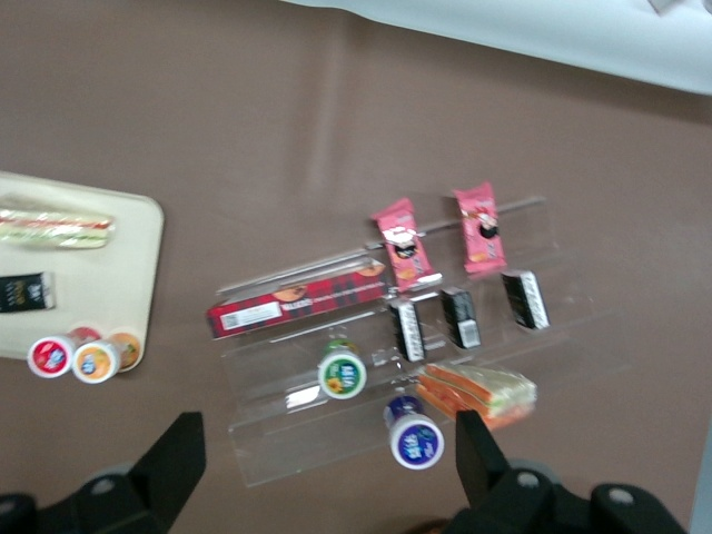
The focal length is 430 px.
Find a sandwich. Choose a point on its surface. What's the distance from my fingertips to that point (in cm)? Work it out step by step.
Where the fingertips would meet: pixel (334, 414), depth ≈ 15.5 cm
Sandwich: pixel (56, 228), depth ≈ 62.8 cm
Forward = object depth - fingertip depth = 62.8 - 15.5 = 47.3 cm
Right of the fingertips ≈ -44.1 cm
Down from the fingertips ≈ -11.1 cm
Total distance = √(forward² + right² + down²) = √(47.3² + (-44.1)² + (-11.1)²) = 65.6 cm
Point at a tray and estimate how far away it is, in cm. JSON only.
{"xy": [128, 238], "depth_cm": 63.7}
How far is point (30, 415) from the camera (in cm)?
64.1
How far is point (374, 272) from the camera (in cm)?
55.8
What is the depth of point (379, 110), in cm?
66.0
